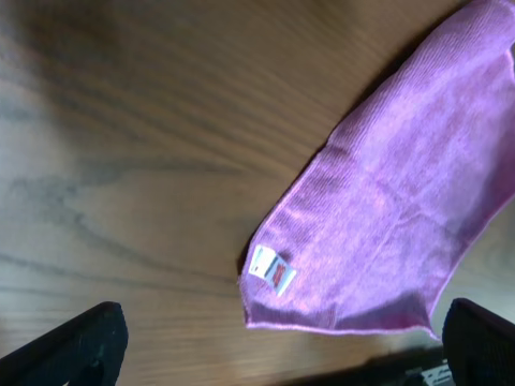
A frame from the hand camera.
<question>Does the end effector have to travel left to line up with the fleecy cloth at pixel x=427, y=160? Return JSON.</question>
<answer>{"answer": false}</answer>
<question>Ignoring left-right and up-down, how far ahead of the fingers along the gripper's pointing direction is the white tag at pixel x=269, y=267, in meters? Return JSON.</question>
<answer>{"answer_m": 0.133}</answer>
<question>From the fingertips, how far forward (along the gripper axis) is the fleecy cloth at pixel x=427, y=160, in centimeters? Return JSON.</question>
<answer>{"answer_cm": 21.7}</answer>
